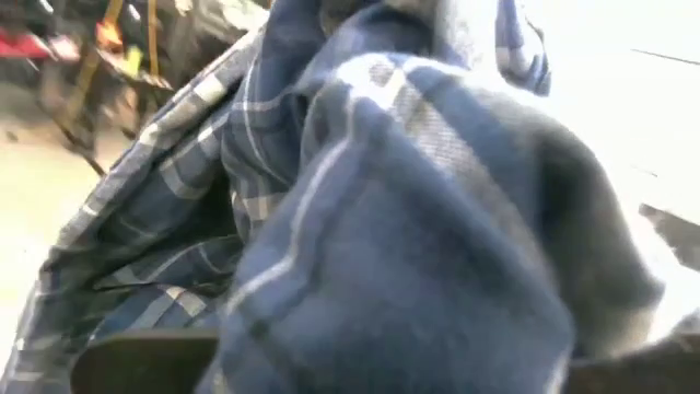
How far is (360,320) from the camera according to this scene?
61 millimetres

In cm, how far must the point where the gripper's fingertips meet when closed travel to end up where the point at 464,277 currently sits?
4.8

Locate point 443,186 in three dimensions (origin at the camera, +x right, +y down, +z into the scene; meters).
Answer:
(0.017, -0.002, 0.062)

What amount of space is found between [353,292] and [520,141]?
0.041 m

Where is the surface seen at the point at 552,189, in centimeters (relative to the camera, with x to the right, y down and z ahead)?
(3.8, -0.1, 6.6)

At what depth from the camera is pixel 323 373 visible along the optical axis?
0.059 meters

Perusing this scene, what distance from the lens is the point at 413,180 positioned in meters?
0.063

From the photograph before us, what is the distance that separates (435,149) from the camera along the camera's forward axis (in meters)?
0.064

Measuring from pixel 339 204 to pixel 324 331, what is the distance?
0.073ft

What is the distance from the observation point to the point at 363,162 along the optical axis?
6.5cm

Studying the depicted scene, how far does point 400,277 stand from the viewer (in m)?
0.062

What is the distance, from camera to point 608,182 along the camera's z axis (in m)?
0.063

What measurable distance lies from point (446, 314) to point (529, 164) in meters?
0.031

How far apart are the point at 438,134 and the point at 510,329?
37mm

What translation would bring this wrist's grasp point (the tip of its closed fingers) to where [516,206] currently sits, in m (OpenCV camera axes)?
(0.020, -0.017, -0.044)

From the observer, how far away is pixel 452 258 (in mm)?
62

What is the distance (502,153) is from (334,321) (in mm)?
42

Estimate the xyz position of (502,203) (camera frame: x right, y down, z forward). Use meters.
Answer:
(0.028, 0.001, 0.064)

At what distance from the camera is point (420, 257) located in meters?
0.063
